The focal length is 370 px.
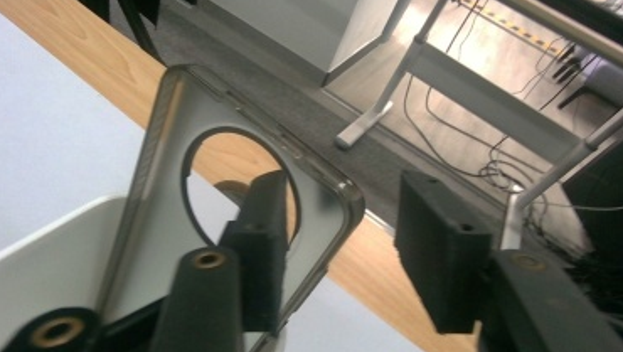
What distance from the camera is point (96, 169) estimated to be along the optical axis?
10.62 inches

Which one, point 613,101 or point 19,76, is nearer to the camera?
point 19,76

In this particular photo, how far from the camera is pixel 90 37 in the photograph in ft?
1.318

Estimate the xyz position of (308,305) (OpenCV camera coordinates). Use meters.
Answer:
(-0.002, 0.091, 0.253)

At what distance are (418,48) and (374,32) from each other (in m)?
0.635

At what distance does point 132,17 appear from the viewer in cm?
132.9

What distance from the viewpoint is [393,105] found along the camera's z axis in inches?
71.46

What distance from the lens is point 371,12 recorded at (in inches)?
67.41

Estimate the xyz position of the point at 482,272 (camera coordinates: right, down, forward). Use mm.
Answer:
(34, 19, 73)

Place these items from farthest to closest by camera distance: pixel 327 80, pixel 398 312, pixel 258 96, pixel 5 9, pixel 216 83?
pixel 327 80, pixel 258 96, pixel 5 9, pixel 398 312, pixel 216 83

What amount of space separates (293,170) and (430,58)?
151.6cm

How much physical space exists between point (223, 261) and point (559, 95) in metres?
3.262

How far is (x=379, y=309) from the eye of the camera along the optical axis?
29.8 cm

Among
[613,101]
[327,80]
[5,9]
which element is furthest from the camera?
[613,101]

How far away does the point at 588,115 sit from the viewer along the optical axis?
259.7cm

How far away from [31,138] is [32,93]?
5.3cm

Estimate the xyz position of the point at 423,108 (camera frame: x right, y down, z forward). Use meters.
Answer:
(0.581, -0.349, 1.912)

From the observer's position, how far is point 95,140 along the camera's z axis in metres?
0.287

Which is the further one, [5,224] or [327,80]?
[327,80]

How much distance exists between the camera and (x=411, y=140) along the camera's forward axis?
167.5 centimetres

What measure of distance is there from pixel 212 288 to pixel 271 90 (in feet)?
5.094

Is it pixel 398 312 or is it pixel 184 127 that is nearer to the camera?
pixel 184 127

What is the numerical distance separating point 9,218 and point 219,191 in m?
0.144
